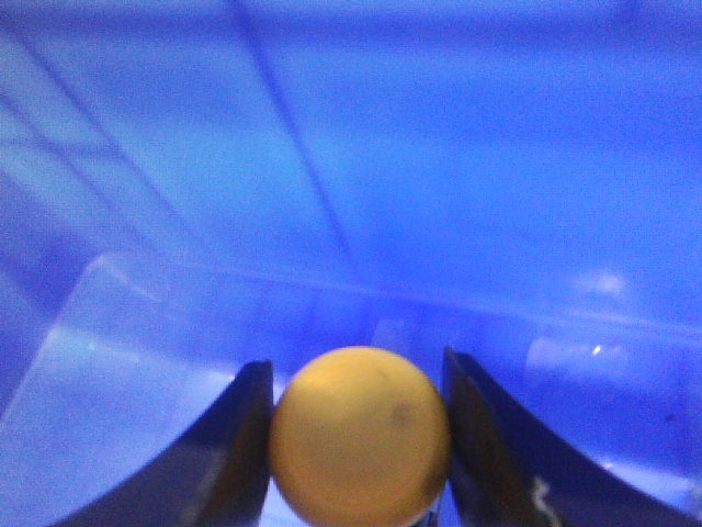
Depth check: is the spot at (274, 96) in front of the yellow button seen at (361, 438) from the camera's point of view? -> No
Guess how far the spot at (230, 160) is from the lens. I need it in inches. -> 6.6
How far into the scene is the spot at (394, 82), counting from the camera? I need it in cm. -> 12.1
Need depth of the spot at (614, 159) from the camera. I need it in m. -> 0.124
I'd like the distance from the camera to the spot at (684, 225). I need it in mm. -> 137
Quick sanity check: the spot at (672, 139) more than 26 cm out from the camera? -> No
